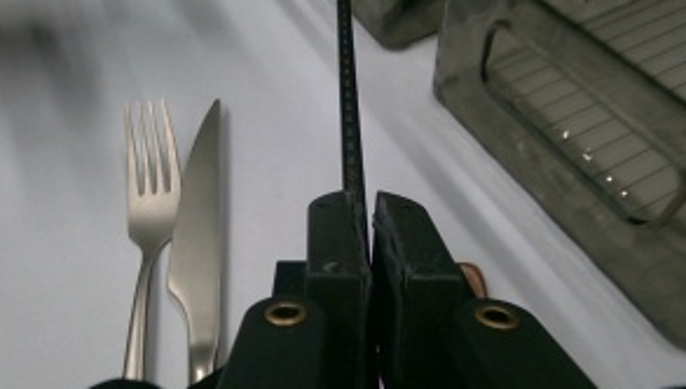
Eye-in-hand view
Estimate the camera's range to the thin black chopstick at 347,64. A rough figure will do. Use a full sentence.
The distance between the lens and the thin black chopstick at 347,64 is 0.14 m.
Give the depth of pixel 424,151 relative to the camera. A rough figure will do. Use a full sentence.
The estimated depth of pixel 424,151 from the camera is 0.23 m.
Compute the depth of pixel 385,130 in camera coordinates. A rough figure will do. Use a full sentence.
As far as I can tell, pixel 385,130 is 0.24 m from the camera.
i need the depth for pixel 162,219
A rough figure will do. Use a full sentence.
The estimated depth of pixel 162,219 from the camera is 0.21 m.
